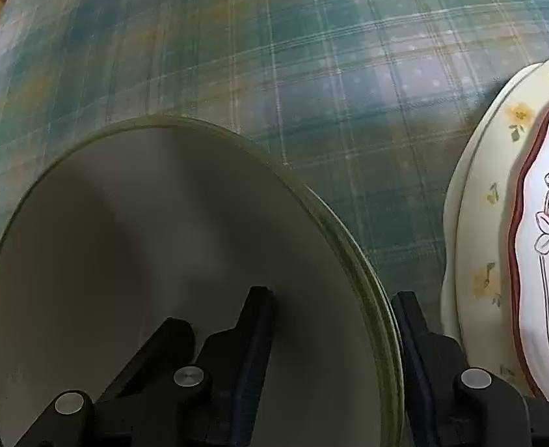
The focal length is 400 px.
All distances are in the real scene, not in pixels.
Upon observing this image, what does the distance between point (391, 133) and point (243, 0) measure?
139 millimetres

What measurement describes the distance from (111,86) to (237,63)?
94 mm

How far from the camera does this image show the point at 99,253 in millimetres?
126

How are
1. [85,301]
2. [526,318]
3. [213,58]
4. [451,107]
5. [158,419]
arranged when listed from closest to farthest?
[158,419], [526,318], [85,301], [451,107], [213,58]

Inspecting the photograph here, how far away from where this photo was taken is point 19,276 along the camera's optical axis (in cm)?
11.3

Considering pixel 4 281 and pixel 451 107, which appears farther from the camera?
pixel 451 107

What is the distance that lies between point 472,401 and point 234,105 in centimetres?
18.8

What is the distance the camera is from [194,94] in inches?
8.83

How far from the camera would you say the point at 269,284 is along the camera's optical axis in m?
0.12

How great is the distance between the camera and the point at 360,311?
0.249 feet

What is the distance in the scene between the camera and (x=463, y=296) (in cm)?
12.1

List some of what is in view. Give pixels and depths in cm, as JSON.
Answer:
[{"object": "yellow floral plate", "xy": [490, 170], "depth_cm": 12.7}]

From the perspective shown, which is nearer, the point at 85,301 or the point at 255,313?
the point at 255,313

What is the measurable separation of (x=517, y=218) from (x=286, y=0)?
19.4 cm

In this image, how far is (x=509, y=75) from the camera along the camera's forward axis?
0.17 m

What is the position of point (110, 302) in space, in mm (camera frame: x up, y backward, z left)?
(-28, -132, 59)

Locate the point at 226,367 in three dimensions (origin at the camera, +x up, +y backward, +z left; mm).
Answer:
(-32, -85, 11)

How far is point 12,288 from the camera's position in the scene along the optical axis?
11.2 cm
